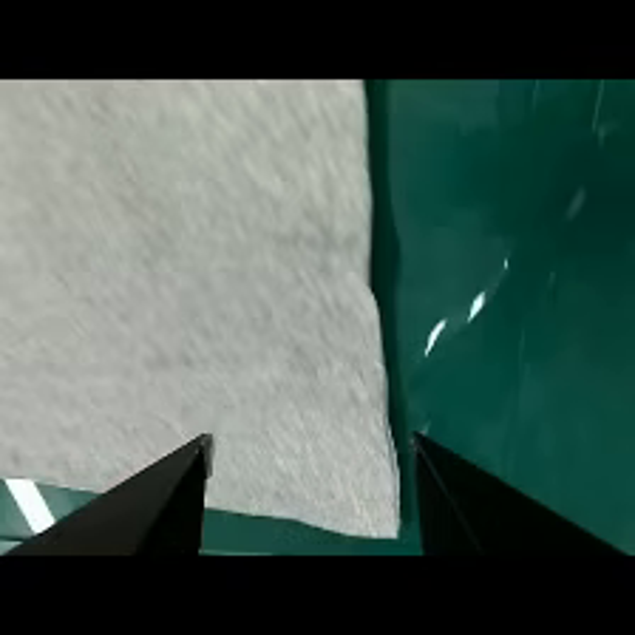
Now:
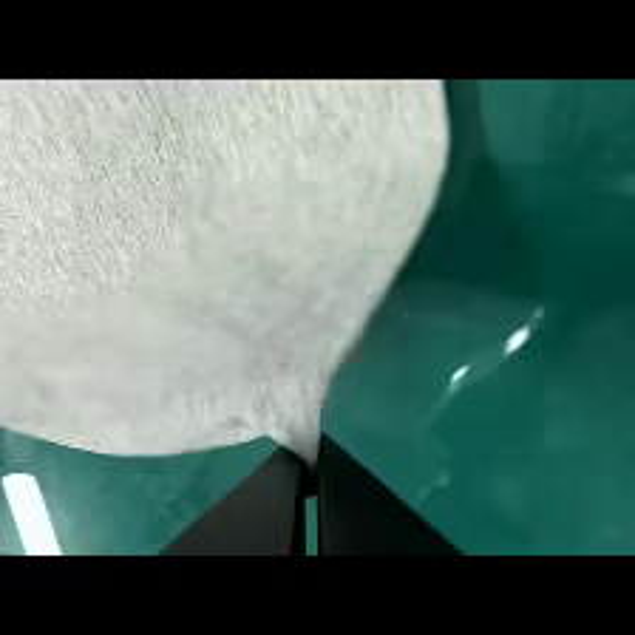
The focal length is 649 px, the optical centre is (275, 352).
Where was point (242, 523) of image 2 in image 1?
on the gripper
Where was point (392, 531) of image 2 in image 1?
on the gripper
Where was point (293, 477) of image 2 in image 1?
on the gripper
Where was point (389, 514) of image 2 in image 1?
on the gripper
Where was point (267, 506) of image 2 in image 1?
on the gripper
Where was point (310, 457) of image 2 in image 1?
on the gripper
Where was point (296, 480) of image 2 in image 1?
on the gripper
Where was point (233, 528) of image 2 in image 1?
on the gripper
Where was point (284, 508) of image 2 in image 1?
on the gripper
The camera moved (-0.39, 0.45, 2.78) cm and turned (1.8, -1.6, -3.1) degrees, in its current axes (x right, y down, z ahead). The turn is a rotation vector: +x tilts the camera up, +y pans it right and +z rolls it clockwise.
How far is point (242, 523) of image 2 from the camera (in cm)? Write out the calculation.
In image 1: it moves with the camera, so can't triangulate
Depth ≈ 11.6 cm
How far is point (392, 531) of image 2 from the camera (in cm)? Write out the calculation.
In image 1: it moves with the camera, so can't triangulate
Depth ≈ 11.1 cm
